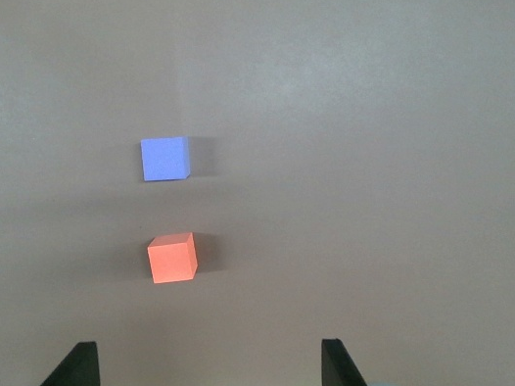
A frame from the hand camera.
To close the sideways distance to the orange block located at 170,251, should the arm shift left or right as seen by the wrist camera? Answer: left
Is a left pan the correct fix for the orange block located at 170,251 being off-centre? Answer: yes
